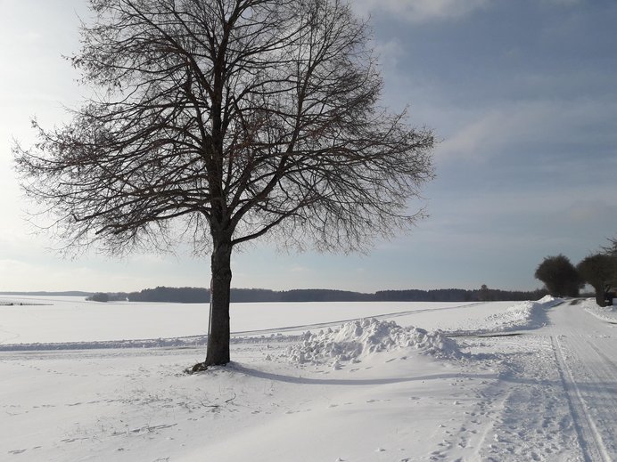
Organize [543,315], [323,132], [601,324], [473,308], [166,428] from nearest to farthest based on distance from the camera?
[166,428] < [323,132] < [601,324] < [543,315] < [473,308]

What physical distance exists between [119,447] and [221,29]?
8975mm

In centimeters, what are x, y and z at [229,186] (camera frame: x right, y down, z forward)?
(-175, -99, 1019)

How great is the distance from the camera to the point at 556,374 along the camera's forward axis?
31.3ft

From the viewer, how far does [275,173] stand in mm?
10281

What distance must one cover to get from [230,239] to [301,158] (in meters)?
2.63

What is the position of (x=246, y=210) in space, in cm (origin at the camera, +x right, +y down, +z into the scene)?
(-143, -47, 1063)

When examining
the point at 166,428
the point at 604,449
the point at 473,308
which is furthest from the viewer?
the point at 473,308

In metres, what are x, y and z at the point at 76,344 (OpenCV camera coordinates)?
(-9.65, 4.71, 19.14)

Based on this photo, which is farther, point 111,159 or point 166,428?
point 111,159

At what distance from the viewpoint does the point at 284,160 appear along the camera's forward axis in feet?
33.4

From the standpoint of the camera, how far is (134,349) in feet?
59.3

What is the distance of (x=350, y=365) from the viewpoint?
998 cm

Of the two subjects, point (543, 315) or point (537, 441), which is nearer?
point (537, 441)

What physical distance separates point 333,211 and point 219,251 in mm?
2811

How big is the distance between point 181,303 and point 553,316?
55686 mm

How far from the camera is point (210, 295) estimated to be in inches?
424

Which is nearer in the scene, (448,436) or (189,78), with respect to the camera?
(448,436)

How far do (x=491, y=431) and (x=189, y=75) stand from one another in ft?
28.9

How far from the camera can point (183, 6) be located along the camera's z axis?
1046 centimetres

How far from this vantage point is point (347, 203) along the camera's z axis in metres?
10.6

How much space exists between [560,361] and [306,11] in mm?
10510

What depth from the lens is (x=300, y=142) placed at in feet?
33.0
